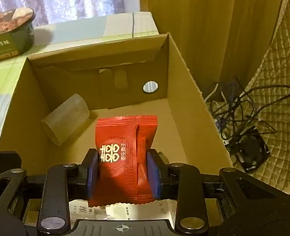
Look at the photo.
distance point column 175, row 175 to the red snack packet at column 125, row 161:
0.045 m
which farther the translucent cup at column 67, row 119 vs the open cardboard box at column 18, row 107:
the translucent cup
range to the red snack packet at column 125, row 161:
0.142 m
camera-to-point column 10, row 180 distance:
0.077 m
distance from the translucent cup at column 67, row 119 to the open cardboard box at column 18, row 107:
0.094 m
nearer of point column 94, row 25 and point column 175, row 175:
point column 175, row 175
greater camera distance (point column 278, row 11, point column 86, row 15):
point column 86, row 15
